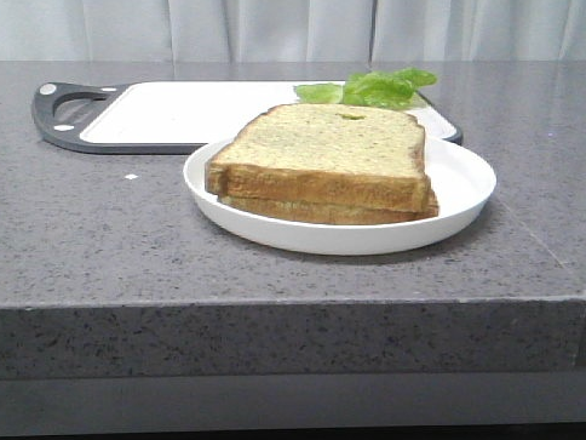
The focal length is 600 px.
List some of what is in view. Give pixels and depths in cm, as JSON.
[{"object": "green lettuce leaf", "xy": [391, 86], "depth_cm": 54.2}, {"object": "white round plate", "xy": [463, 182], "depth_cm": 37.4}]
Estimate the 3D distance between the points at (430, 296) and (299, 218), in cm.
8.3
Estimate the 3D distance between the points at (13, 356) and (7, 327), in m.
0.016
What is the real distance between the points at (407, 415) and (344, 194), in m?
0.121
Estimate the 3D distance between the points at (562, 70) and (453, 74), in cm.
15.2
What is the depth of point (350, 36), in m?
0.831
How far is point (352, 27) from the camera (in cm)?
82.5
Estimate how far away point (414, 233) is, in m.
0.284
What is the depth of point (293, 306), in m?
0.263
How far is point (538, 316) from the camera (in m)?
0.266
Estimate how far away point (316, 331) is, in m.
0.267
